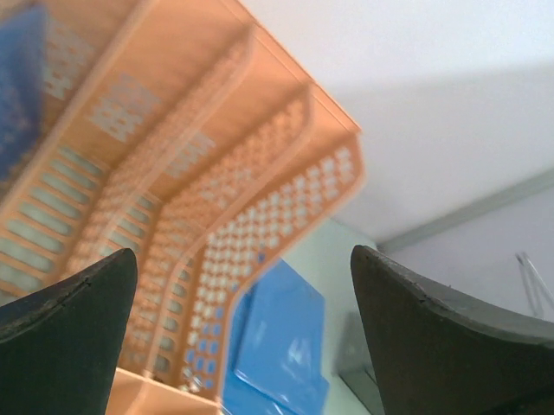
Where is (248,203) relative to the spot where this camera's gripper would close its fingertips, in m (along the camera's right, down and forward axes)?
(-0.025, -0.023, 0.347)

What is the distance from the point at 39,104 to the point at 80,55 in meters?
0.081

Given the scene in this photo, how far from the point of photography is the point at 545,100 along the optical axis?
0.680 metres

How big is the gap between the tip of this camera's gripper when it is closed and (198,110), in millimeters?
205

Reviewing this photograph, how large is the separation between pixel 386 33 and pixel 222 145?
0.279m

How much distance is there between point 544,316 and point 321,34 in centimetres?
54.4

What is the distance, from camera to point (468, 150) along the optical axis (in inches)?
30.35

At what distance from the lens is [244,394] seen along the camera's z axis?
1.545 feet

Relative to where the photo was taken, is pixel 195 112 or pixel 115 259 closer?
pixel 115 259

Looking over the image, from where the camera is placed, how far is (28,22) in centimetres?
29.3

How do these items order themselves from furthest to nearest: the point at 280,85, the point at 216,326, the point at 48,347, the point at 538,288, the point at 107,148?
the point at 538,288 → the point at 107,148 → the point at 216,326 → the point at 280,85 → the point at 48,347

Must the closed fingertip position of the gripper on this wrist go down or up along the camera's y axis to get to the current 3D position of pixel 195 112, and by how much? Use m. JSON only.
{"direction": "up", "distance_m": 0.101}

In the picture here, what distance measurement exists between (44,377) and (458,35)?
617 millimetres

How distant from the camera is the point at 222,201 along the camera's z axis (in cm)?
37.9

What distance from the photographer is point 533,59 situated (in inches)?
23.47

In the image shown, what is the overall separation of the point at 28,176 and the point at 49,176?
39 millimetres

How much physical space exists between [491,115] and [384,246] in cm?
49.5

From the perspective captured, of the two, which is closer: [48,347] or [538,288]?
[48,347]

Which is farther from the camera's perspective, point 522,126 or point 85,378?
point 522,126

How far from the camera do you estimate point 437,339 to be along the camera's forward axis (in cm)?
8.5

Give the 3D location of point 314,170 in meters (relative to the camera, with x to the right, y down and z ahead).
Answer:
(0.042, -0.042, 0.434)

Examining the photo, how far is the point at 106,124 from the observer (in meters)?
0.419

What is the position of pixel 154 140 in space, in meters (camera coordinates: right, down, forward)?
(-0.131, -0.071, 0.385)

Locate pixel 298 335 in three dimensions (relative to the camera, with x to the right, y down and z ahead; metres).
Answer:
(0.032, 0.205, 0.597)

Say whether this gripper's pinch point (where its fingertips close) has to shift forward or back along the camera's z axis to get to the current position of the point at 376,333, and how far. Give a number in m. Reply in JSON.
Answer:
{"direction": "back", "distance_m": 0.025}

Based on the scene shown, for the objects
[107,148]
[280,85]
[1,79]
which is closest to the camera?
[1,79]

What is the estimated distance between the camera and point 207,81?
0.350m
